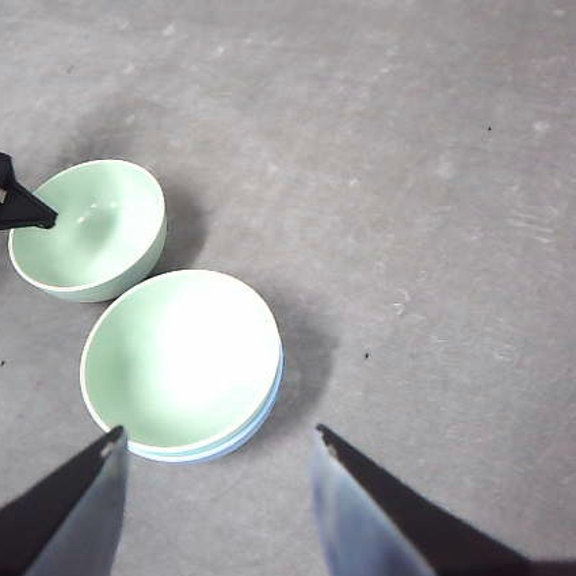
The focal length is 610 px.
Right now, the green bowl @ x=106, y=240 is 43.6 centimetres from the gripper tips.
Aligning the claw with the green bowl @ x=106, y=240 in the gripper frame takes 10.1 centimetres to the left and 5.6 centimetres down.
